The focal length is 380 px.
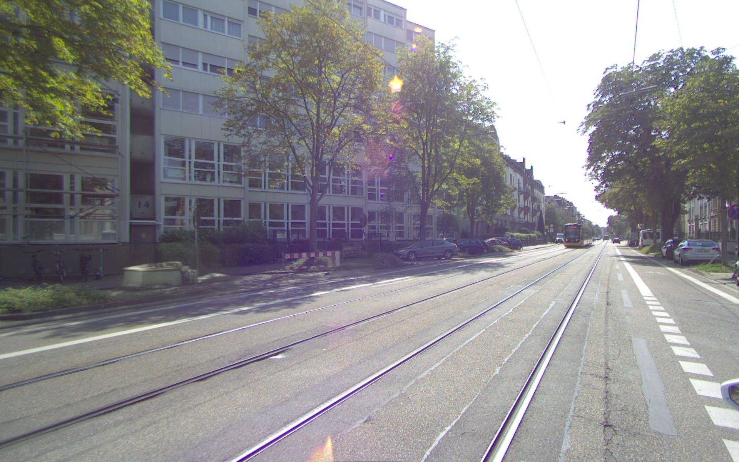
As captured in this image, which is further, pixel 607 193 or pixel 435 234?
pixel 607 193

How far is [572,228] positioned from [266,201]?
45094 millimetres

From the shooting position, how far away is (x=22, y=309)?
7088 millimetres

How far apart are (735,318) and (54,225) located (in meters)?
22.1

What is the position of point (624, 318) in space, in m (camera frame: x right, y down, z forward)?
(4.47, 1.43, 6.71)

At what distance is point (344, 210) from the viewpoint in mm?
33201

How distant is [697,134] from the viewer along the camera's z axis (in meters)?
17.6

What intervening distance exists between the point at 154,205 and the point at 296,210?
37.7 feet

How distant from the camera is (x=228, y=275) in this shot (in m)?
14.8

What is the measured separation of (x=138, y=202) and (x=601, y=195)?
65.0m

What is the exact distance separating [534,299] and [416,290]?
2821 millimetres

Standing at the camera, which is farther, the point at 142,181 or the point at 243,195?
the point at 142,181

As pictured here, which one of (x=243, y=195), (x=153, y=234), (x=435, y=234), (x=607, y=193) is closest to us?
(x=153, y=234)

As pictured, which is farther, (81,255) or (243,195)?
(243,195)

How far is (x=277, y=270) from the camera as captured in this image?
672 inches

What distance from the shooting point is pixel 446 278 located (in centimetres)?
1261

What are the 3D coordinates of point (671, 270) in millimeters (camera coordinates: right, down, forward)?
(12512, 1494, 15848)

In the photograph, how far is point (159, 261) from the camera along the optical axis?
34.3 ft

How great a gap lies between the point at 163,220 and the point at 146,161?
5247mm

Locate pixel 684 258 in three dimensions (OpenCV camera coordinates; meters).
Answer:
(17.34, 1.32, 21.08)

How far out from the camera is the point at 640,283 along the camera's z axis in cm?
1129

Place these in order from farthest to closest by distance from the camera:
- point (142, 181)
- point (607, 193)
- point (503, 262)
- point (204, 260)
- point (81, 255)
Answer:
point (607, 193), point (142, 181), point (503, 262), point (81, 255), point (204, 260)

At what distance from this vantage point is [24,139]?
16249 mm
